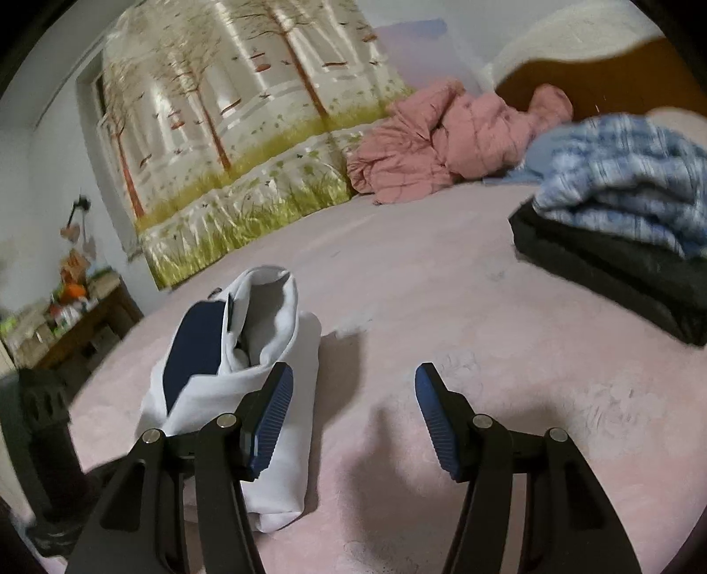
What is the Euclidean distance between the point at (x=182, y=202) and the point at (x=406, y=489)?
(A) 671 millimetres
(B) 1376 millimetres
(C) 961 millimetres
(B)
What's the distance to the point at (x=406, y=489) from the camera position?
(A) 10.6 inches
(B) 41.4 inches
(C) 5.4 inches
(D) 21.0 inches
(C)
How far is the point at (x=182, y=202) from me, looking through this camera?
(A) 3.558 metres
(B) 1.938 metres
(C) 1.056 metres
(C)
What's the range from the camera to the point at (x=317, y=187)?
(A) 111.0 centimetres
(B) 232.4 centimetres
(A)
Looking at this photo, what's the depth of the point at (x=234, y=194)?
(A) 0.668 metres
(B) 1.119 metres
(B)
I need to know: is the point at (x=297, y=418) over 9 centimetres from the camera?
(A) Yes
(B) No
(A)
